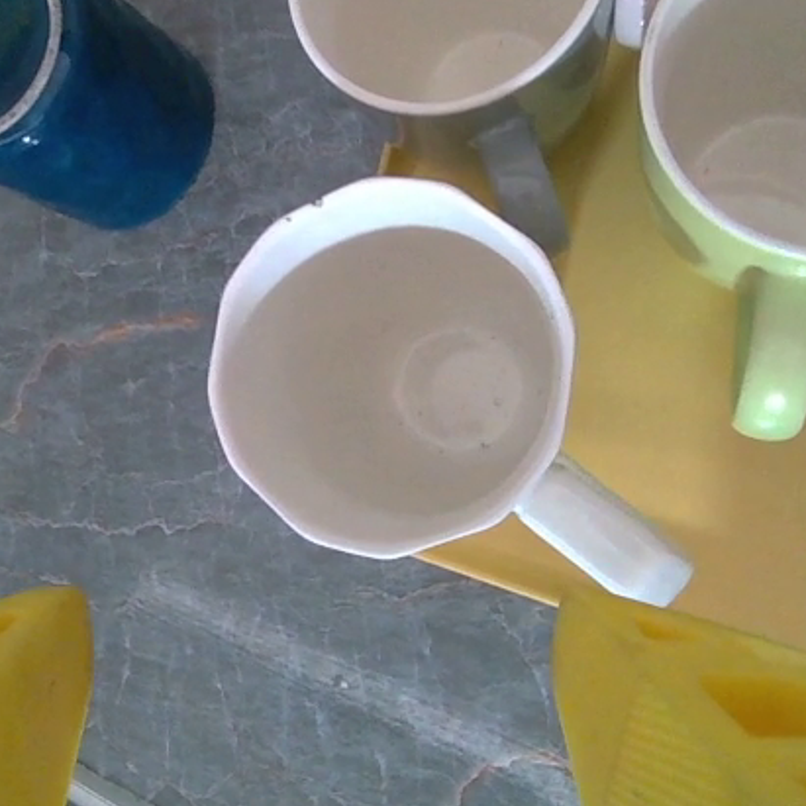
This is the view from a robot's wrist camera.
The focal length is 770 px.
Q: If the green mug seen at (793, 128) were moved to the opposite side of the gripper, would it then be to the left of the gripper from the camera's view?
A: Yes
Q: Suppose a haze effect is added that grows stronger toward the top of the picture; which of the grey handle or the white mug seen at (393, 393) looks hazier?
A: The grey handle
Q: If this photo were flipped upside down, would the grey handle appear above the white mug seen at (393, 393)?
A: No
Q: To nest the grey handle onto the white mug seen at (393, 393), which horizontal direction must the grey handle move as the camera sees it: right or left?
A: Left
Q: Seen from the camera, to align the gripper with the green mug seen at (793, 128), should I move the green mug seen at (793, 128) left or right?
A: Left
